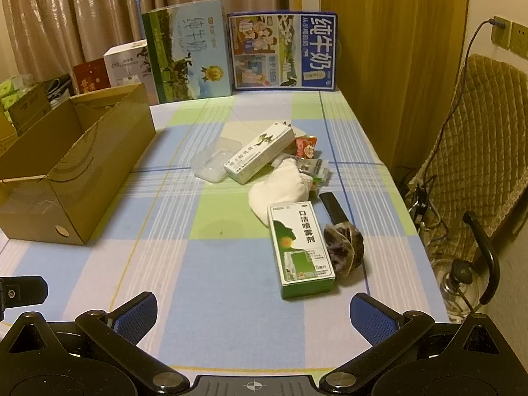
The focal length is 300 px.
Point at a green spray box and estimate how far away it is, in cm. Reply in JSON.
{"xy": [302, 243], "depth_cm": 32.4}
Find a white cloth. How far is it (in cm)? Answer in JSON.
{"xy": [282, 187], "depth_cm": 38.8}
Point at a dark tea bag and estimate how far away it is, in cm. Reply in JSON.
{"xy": [345, 247], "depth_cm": 29.7}
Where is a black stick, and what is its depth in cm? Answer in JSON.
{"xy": [335, 205], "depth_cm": 40.3}
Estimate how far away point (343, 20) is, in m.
0.659
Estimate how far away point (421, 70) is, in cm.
74.4
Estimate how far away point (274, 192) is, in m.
0.393
